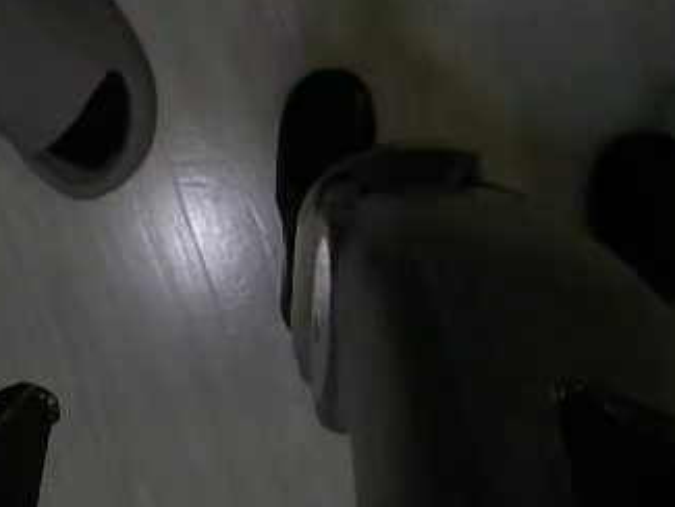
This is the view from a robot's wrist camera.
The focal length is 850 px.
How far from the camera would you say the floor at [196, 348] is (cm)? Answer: 58.6
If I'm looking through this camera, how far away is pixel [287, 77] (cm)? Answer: 55.5
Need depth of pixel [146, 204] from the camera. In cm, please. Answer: 56.8
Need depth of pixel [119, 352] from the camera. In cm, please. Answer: 58.1
